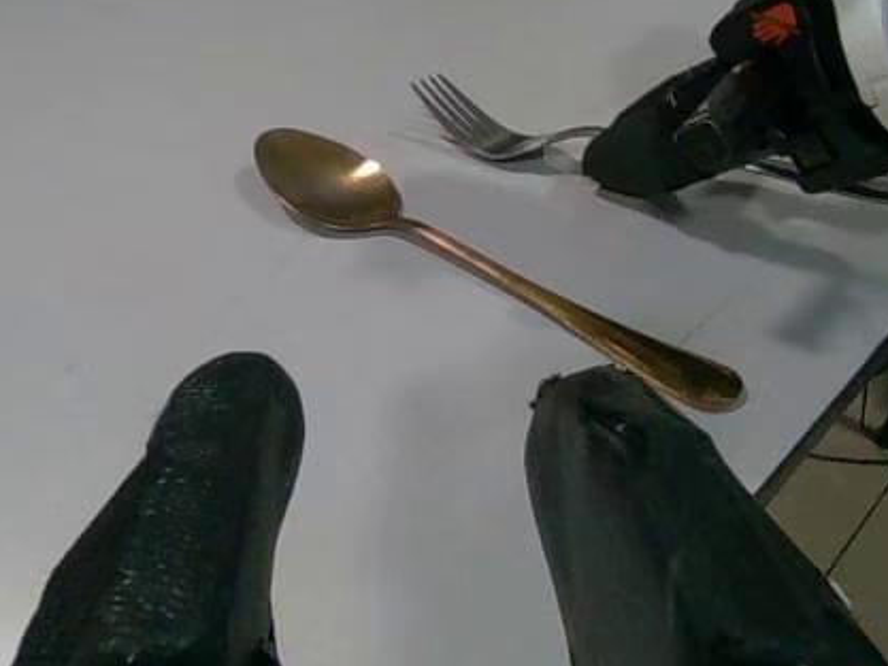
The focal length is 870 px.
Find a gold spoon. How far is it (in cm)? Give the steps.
Location: (333, 186)
Edge pixels: (257, 149), (743, 392)
Span in the image = sqrt((743 - 257)^2 + (392 - 149)^2) = 543 px
Real span ≈ 18.8 cm
Depth = focal length * real span / span in the image = 870 * 18.8 / 543 = 30.1 cm
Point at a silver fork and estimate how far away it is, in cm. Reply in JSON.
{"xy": [467, 126], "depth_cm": 35.2}
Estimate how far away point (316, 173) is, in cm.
32.2
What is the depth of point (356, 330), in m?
0.270
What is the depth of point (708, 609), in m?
0.062
